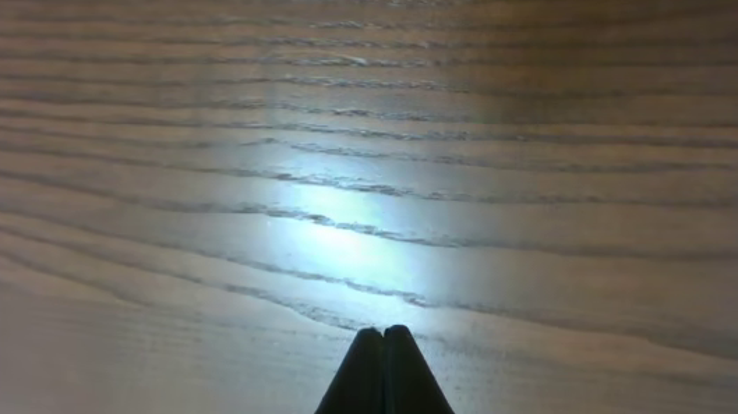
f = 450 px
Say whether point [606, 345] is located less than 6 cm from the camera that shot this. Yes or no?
no
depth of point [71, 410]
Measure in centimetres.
25.5 cm
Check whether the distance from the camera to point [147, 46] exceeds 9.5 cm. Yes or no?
yes
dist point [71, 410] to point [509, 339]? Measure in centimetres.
24.5 cm
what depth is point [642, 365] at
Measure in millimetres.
149 mm
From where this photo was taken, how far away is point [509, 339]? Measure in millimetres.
157 mm
